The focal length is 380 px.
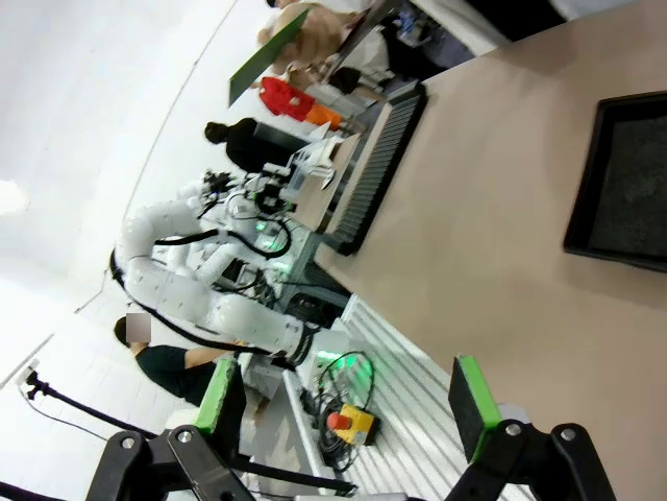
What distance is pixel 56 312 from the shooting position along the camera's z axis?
366.3cm

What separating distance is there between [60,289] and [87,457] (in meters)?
2.915

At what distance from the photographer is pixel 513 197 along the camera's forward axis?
1.557 feet

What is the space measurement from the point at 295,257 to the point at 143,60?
3853 millimetres

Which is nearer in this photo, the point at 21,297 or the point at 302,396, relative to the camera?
the point at 302,396

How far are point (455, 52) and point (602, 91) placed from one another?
2932 millimetres

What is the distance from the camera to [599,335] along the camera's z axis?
0.283 metres

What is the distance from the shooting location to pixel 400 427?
2.375 feet

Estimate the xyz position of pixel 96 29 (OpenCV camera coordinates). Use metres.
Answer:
(-3.143, -3.011, 3.569)

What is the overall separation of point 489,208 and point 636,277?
0.269m

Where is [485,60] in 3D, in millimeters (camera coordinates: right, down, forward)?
(318, -419, 675)

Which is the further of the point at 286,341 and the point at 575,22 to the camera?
the point at 286,341

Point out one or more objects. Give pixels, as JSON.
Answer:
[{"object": "smooth matt-green PCB", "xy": [268, 52]}]

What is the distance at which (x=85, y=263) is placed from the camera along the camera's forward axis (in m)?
4.683

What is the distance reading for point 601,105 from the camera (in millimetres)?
324

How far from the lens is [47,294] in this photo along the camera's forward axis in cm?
385.7

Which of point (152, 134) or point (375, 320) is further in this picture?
point (152, 134)

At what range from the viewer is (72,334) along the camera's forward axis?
3.508m
